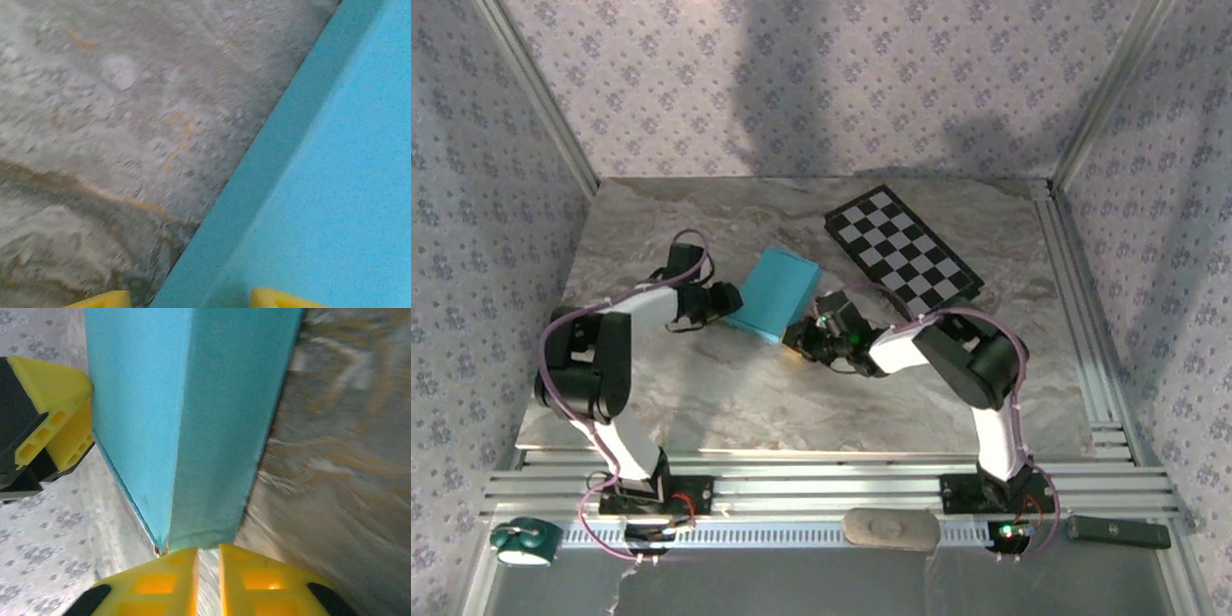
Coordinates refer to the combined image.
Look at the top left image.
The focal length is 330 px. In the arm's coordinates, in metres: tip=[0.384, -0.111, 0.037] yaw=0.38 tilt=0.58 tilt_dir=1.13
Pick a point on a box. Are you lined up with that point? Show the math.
Box: pixel (346, 151)
Going straight down, the gripper lands at: (188, 307)
Offset right in the image ≈ 0.054 m
Offset up in the image ≈ 0.044 m
Image right, in the arm's axes = (cos(yaw), sin(yaw)) = (cos(0.38), sin(0.38)) = (0.929, 0.371)
Image up, in the arm's axes = (-sin(yaw), cos(yaw)) = (-0.371, 0.929)
Move = offset right * image right + offset up * image up = 0.054 * (0.929, 0.371) + 0.044 * (-0.371, 0.929) = (0.034, 0.061) m
Goal = tip + move = (0.384, -0.111) + (0.034, 0.061) = (0.418, -0.050) m
Distance to move = sqrt(0.034^2 + 0.061^2) = 0.070 m
Lined up (within 0.02 m)? 0.070 >= 0.02, so no
